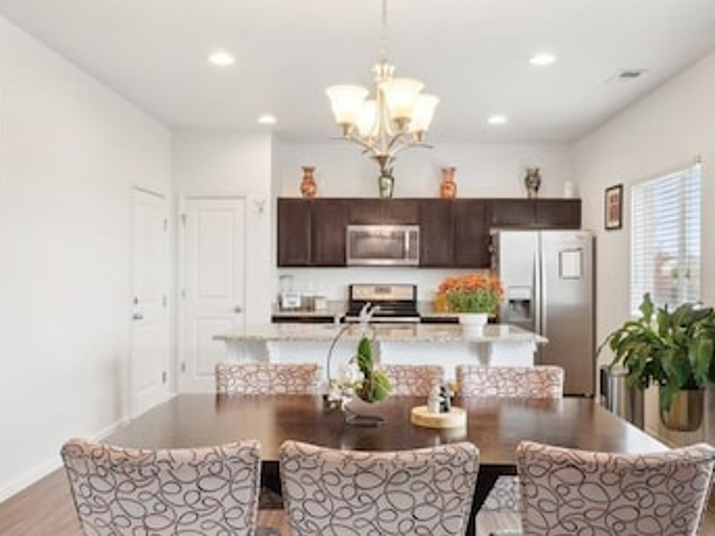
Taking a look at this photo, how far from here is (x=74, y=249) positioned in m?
4.54

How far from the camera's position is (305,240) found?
682 cm

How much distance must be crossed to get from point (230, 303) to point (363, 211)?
63.1 inches

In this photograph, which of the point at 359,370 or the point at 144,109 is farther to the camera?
the point at 144,109

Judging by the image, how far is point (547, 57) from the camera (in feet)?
13.8

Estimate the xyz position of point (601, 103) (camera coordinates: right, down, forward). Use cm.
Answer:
(196, -132, 538)

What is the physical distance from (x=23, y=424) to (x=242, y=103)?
9.44 feet

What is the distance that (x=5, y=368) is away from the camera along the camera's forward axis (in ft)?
12.4

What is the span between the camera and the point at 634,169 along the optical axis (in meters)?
5.37

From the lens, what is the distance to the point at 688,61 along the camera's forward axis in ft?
13.9

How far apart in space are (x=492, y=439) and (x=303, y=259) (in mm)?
4822

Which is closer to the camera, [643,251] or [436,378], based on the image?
[436,378]

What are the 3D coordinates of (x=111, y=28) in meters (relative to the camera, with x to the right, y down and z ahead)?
(-1.37, -1.35, 3.84)

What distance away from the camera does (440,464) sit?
5.31ft

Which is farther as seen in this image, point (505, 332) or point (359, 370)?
point (505, 332)

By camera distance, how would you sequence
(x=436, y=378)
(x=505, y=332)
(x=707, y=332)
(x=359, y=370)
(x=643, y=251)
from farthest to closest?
(x=643, y=251) > (x=505, y=332) > (x=707, y=332) > (x=436, y=378) > (x=359, y=370)

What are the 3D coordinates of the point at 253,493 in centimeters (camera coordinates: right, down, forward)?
(-26, 56, 171)

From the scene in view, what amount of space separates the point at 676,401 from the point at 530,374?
4.37 feet

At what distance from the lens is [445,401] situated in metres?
2.37

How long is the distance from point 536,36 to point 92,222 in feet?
10.5

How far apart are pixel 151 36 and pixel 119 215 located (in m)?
1.73

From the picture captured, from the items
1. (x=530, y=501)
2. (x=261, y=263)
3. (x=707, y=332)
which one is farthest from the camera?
(x=261, y=263)

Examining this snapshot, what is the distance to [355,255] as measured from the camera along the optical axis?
22.6 ft
